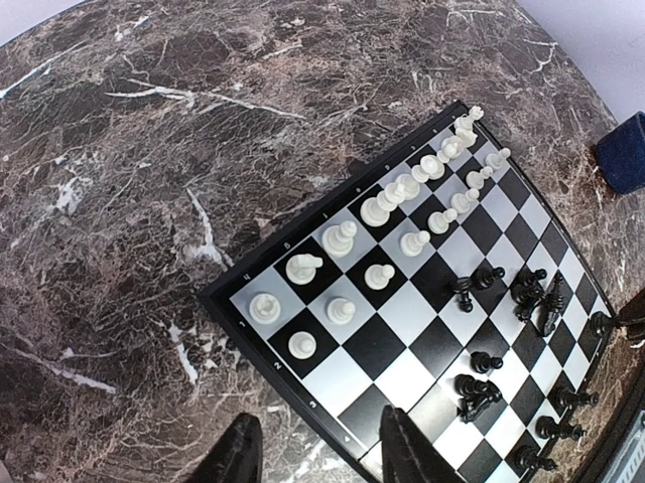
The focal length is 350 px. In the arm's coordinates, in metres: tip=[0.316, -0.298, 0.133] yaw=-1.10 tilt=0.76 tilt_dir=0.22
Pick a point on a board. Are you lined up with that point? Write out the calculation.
Board: at (408, 339)
Where the gripper would land if lowered straight down: (280, 389)
Offset right in the image ~ 0.082 m
Offset up in the image ~ 0.029 m
Image right, in the arm's axes = (cos(yaw), sin(yaw)) = (cos(-1.10), sin(-1.10)) = (0.454, -0.891)
Image up, in the arm's axes = (-sin(yaw), cos(yaw)) = (0.891, 0.454)
Move = offset right * image right + offset up * image up = 0.082 * (0.454, -0.891) + 0.029 * (0.891, 0.454) = (0.063, -0.060) m
Goal = tip + move = (0.316, -0.298) + (0.063, -0.060) = (0.379, -0.358) m
Length of the move = sqrt(0.063**2 + (-0.060)**2) = 0.087 m
Lined up (within 0.02 m)? 0.087 >= 0.02, so no
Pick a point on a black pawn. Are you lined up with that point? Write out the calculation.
Black pawn: at (482, 362)
Where the gripper would land if lowered straight down: (280, 389)
Offset right in the image ~ 0.136 m
Offset up in the image ~ 0.008 m
Image right, in the arm's axes = (cos(yaw), sin(yaw)) = (cos(-1.10), sin(-1.10)) = (0.454, -0.891)
Image up, in the arm's axes = (-sin(yaw), cos(yaw)) = (0.891, 0.454)
Move = offset right * image right + offset up * image up = 0.136 * (0.454, -0.891) + 0.008 * (0.891, 0.454) = (0.069, -0.118) m
Goal = tip + move = (0.316, -0.298) + (0.069, -0.118) = (0.385, -0.416) m
Length of the move = sqrt(0.069**2 + (-0.118)**2) = 0.137 m
Lined up (within 0.02 m)? 0.137 >= 0.02, so no
